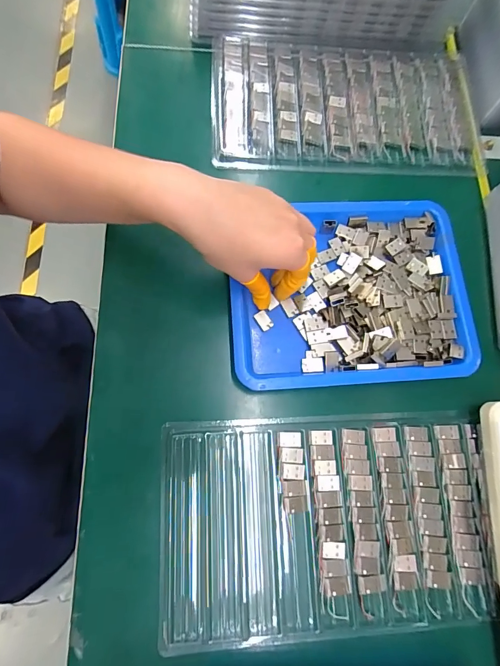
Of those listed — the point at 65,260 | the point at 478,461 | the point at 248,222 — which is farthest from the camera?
the point at 65,260

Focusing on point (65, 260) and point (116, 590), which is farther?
point (65, 260)

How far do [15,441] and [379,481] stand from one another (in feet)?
0.902

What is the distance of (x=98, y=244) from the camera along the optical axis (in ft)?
4.711

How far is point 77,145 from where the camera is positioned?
0.279 metres

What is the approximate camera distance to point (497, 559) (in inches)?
11.33

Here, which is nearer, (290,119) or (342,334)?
(342,334)

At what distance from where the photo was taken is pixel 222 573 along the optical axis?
290mm

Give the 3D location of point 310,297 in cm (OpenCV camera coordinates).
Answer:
(5.6, -3.3, 34.1)

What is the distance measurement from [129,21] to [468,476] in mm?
613

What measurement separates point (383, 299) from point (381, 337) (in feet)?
0.133

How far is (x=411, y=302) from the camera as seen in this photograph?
0.335m

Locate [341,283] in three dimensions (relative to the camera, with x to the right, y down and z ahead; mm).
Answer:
(85, -46, 340)

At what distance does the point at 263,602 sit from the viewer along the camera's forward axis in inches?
11.10

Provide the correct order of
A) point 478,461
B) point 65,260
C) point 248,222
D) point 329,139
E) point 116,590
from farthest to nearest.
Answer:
point 65,260 → point 329,139 → point 478,461 → point 116,590 → point 248,222

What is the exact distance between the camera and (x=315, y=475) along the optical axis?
0.994ft

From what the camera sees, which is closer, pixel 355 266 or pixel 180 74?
pixel 355 266

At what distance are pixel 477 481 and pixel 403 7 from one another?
1.592 feet

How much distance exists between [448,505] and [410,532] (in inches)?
1.62

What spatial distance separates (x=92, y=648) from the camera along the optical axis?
0.880 ft

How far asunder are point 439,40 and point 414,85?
2.61 inches

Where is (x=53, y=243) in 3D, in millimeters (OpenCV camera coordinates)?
(-762, -347, 1415)

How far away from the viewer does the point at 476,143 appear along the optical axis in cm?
40.6
